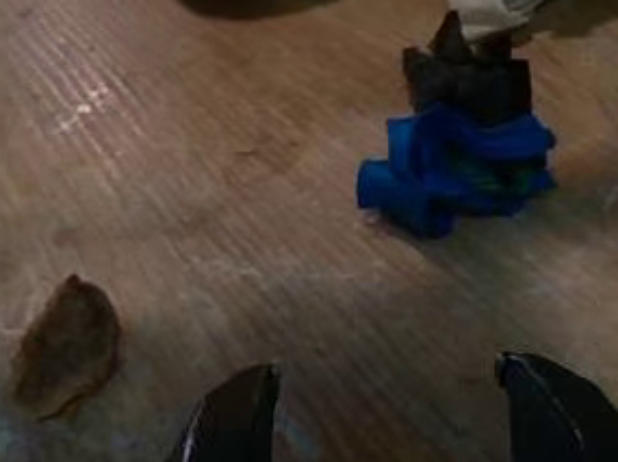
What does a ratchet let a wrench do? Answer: Turn a fastener without being repositioned
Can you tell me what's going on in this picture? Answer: A gripper's two dark fingers are open over a wooden surface with a few small items scattered on it, including a bright blue crumpled bundle and a flat brown piece.
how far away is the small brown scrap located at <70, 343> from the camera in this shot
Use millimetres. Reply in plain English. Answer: I'd say 161 millimetres.
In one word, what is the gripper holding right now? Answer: Nothing
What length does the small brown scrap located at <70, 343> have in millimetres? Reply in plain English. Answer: It comes to about 25 millimetres.
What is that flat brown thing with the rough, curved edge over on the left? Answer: It's a thin, irregular brown scrap, though I can't tell exactly what it's made of.
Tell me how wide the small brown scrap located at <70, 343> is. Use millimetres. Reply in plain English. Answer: I'd put it at 18 millimetres.
